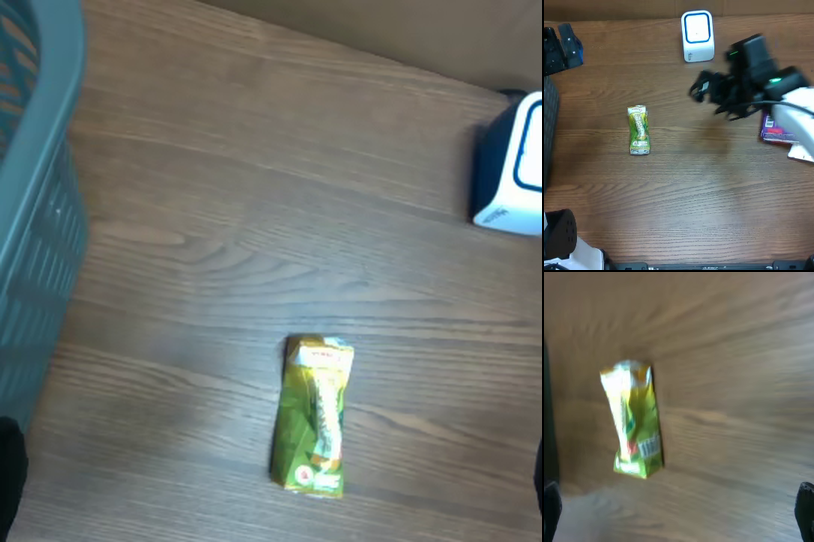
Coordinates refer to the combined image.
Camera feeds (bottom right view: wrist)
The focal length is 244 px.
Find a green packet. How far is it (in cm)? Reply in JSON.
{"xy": [633, 419], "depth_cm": 28.2}
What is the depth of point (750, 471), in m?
0.246
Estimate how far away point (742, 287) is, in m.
0.229
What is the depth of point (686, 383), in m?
0.280
